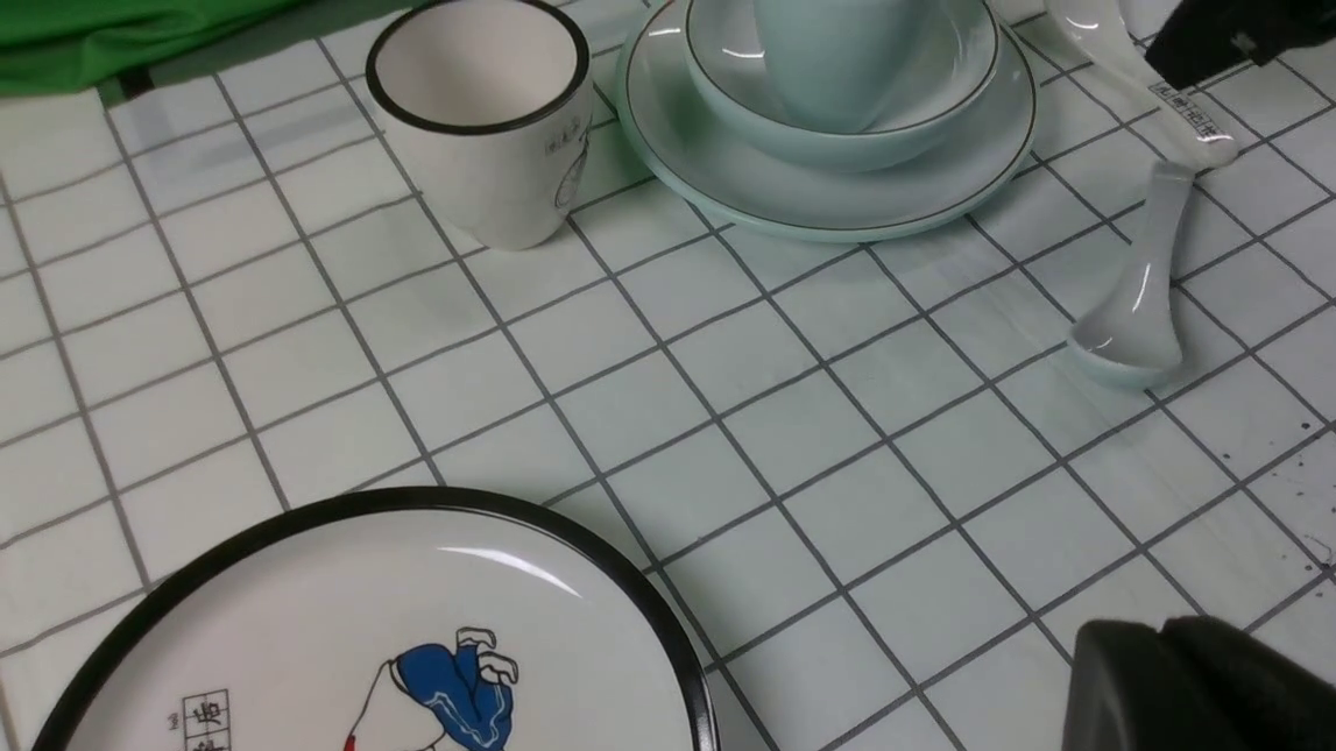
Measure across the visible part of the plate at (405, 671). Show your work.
Real size ≈ 17.5 cm
Opposite edges: (86, 663), (698, 663)
Size in pixels = 698 - 86 = 612 px
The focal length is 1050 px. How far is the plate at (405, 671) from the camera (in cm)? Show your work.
Depth = focal length * real size / size in pixels = 1050 * 17.5 / 612 = 30.0 cm
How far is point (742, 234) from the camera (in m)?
0.431
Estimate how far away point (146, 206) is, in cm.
42.7
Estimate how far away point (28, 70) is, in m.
0.460
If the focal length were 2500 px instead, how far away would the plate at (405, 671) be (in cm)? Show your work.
Depth = focal length * real size / size in pixels = 2500 * 17.5 / 612 = 71.5 cm
